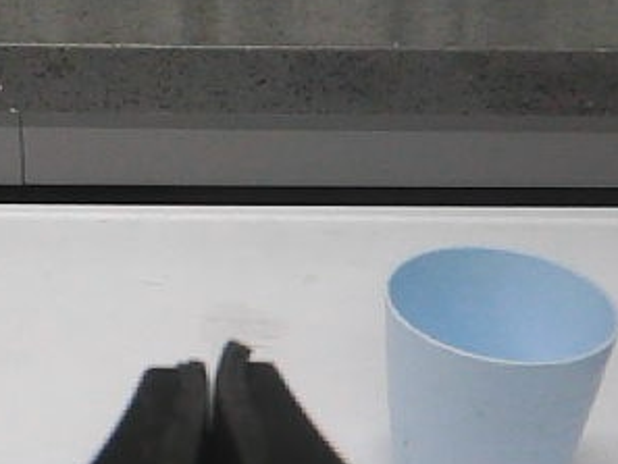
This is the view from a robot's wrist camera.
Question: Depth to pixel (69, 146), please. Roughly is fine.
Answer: about 576 mm

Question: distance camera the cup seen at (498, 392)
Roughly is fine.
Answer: about 326 mm

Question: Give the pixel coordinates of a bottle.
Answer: I can't tell, because I don't see any bottle.

